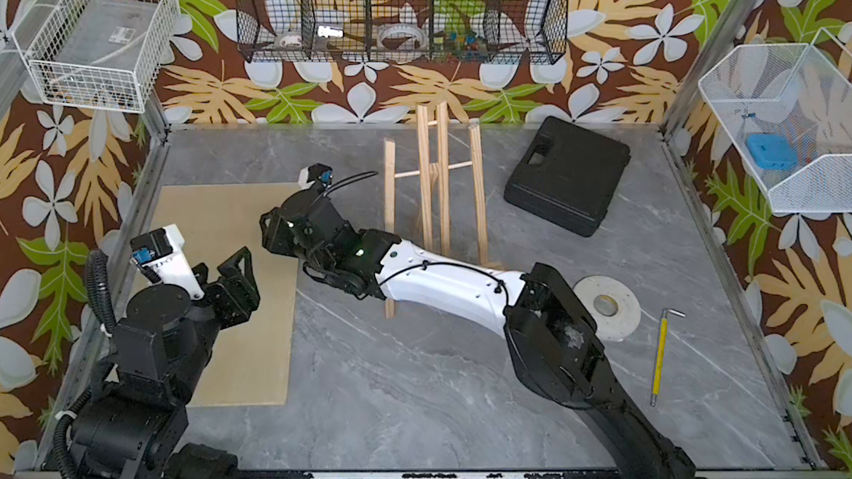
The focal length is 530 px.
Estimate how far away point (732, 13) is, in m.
1.02
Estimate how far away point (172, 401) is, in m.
0.50
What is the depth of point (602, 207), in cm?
104.3
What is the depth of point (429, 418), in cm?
83.8
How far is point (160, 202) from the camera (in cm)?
109.3
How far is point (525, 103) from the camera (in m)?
1.22
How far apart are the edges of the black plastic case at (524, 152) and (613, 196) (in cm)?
20.0
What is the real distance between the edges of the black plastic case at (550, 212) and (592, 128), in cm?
24.6
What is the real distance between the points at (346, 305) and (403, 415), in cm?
20.9
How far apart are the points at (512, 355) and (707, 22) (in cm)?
86.3
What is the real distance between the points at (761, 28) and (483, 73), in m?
0.51
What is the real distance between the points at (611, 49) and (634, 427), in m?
0.77
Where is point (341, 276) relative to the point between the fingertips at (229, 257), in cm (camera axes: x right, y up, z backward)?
15.1, -2.2, 2.1
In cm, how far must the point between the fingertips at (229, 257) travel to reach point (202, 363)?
17.2
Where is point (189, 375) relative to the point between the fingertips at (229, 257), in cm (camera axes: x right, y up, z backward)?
1.1, -9.5, 16.8
